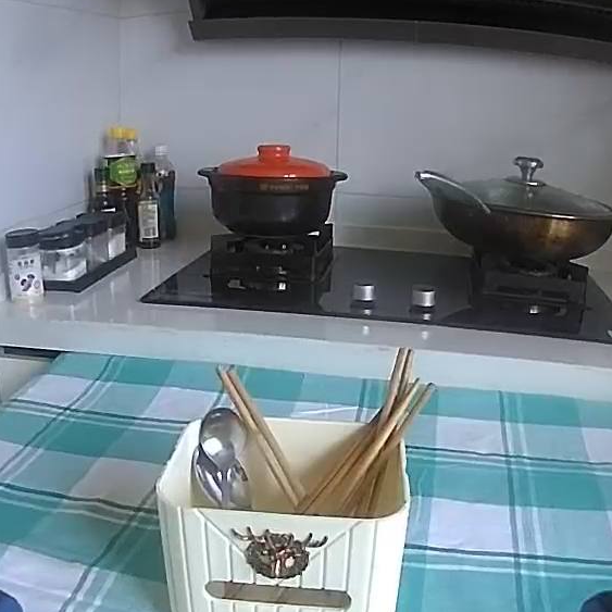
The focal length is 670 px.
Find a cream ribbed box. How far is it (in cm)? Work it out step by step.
Position in the image: (329, 572)
Endpoints: (162, 529), (402, 557)
Apparent span = sqrt((402 - 162)**2 + (557 - 529)**2) = 242 px
Physical span ~ 15.6 cm
Depth = focal length * physical span / apparent span = 670 * 15.6 / 242 = 43.2 cm
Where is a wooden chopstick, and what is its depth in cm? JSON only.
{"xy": [233, 385], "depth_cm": 52.2}
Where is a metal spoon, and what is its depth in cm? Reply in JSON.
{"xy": [221, 445], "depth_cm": 51.4}
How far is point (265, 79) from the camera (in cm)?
128.9
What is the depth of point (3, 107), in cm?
94.2
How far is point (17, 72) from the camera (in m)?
0.956
